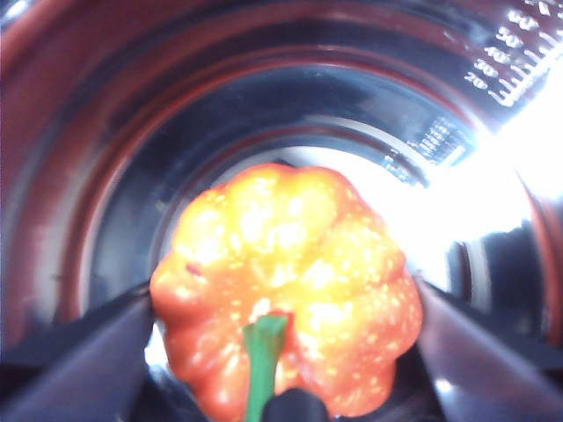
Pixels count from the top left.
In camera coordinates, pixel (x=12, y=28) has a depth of 10.7 centimeters.
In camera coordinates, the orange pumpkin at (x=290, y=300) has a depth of 10.3 centimeters.
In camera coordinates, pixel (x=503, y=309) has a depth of 15.1 centimeters.
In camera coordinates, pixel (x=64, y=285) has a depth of 15.2 centimeters.
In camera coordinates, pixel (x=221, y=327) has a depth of 10.9 centimeters.
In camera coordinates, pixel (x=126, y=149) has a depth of 16.1 centimeters.
